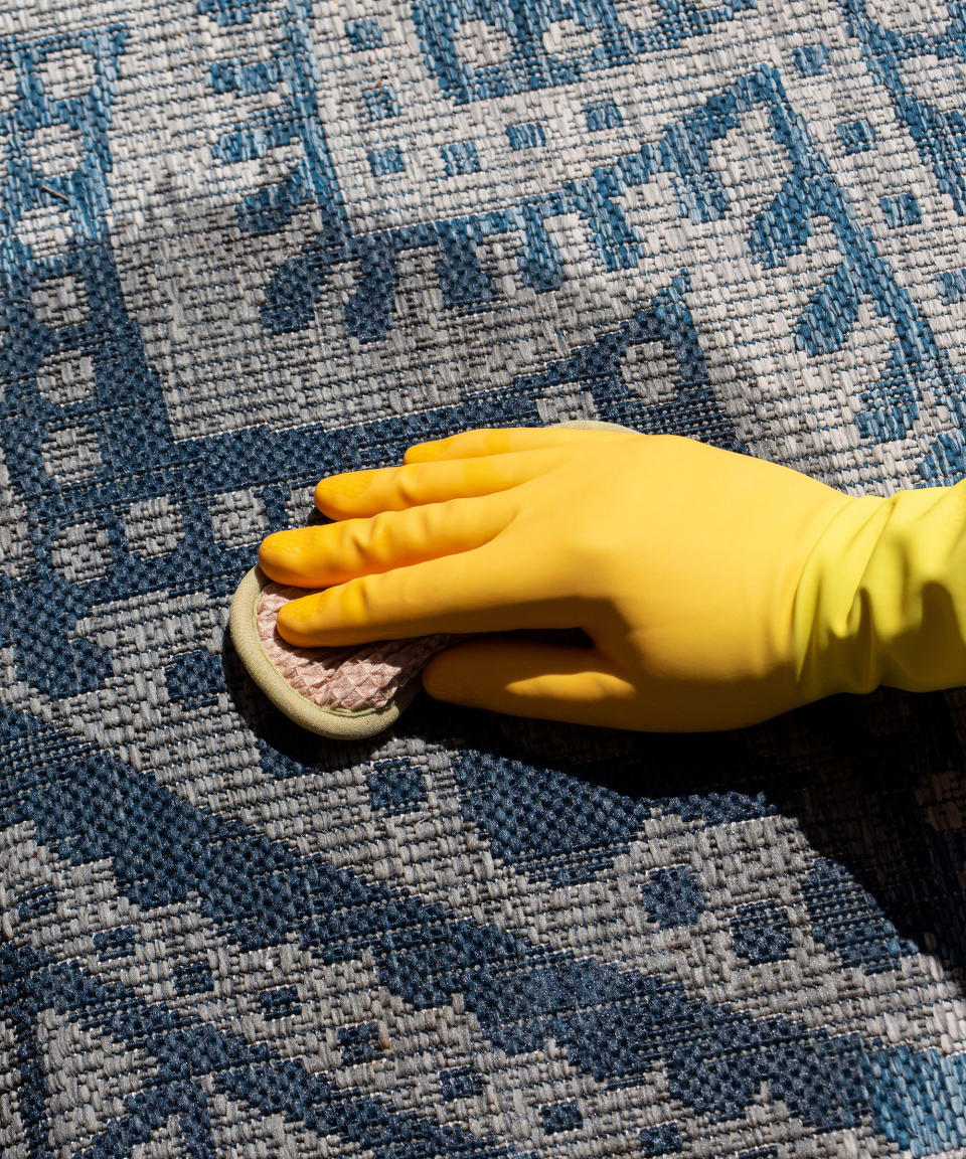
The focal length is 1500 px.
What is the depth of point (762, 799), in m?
0.440
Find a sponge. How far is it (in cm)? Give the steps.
Location: (340, 670)
Opposite edges: (257, 680), (625, 427)
Size in the image = √((625 − 257)² + (680 − 427)²) = 447 px
Physical size ≈ 13.0 cm
Distance = focal length × physical size ÷ size in the image = 1500 × 13.0 ÷ 447 = 43.6 cm
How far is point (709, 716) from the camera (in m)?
0.427
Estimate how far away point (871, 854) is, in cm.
43.8
